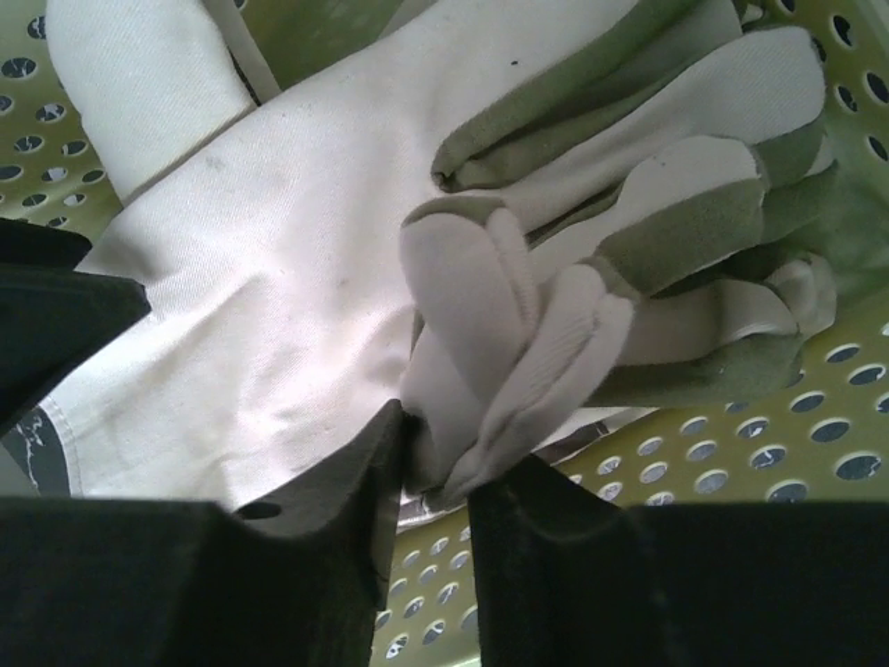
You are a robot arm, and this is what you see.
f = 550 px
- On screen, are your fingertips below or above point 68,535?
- above
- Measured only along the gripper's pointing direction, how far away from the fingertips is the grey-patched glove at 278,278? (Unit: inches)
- 1.5 inches
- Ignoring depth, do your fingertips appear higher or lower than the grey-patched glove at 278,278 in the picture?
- lower
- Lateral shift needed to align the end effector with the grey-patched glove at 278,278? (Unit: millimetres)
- 48 millimetres left
